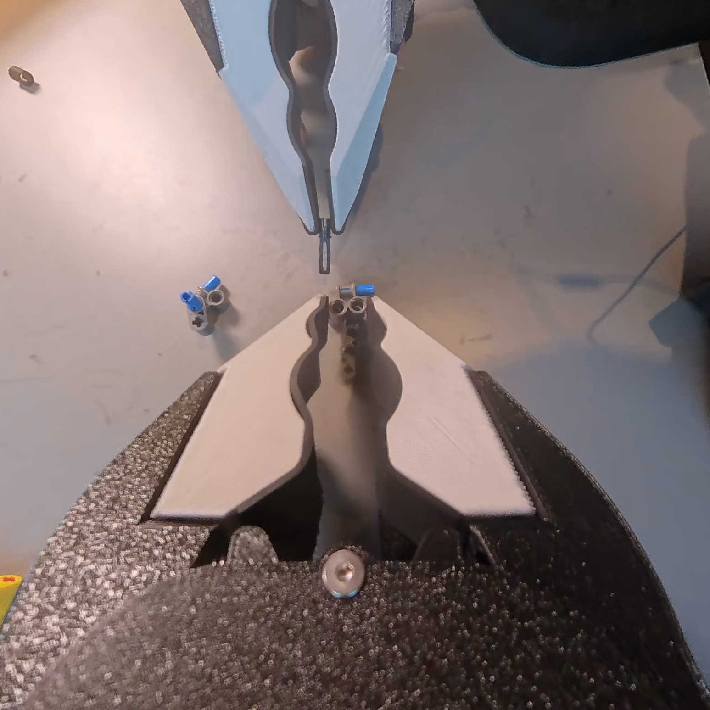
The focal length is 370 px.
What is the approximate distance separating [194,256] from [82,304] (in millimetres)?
54

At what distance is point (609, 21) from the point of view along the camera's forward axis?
0.188m

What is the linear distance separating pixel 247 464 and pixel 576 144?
22.3 centimetres

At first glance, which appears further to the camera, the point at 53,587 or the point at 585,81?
the point at 585,81

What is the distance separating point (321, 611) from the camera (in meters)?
0.050

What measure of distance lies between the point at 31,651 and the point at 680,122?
305 millimetres

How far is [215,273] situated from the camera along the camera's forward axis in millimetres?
172

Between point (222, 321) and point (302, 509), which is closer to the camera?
point (302, 509)

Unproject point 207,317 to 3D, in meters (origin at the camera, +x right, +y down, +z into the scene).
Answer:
(-0.060, -0.016, 0.151)

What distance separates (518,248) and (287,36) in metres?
0.131

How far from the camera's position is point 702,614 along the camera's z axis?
13.6cm

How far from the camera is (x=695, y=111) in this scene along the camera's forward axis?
0.193 m

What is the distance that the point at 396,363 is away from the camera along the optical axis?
3.93 inches

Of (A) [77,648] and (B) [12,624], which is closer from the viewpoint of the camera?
(A) [77,648]

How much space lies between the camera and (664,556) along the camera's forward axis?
14.1 cm

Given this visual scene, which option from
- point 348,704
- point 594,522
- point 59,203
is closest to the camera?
point 348,704

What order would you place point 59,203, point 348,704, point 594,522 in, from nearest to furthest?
point 348,704 → point 594,522 → point 59,203

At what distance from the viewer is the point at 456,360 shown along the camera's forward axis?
0.101 m

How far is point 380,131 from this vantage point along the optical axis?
0.192 metres

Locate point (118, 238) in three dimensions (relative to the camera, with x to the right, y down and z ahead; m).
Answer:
(-0.115, -0.057, 0.177)

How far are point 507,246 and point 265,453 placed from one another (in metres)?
0.152

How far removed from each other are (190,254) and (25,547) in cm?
13.3

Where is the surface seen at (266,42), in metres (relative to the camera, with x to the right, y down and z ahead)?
(-0.030, -0.108, 0.123)
